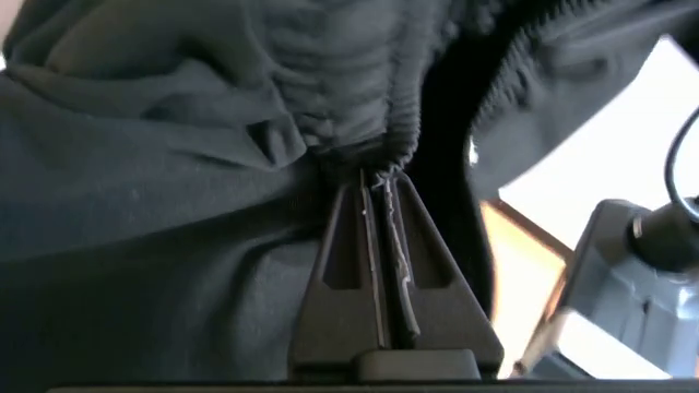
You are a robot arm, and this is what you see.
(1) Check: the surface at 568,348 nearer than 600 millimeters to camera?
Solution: yes
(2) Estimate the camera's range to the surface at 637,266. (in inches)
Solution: 17.2 inches
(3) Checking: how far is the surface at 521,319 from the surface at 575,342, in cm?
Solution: 107.2 centimeters
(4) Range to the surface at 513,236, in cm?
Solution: 151.2 centimeters
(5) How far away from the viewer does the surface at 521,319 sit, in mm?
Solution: 1332 millimeters
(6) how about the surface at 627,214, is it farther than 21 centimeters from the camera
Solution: yes
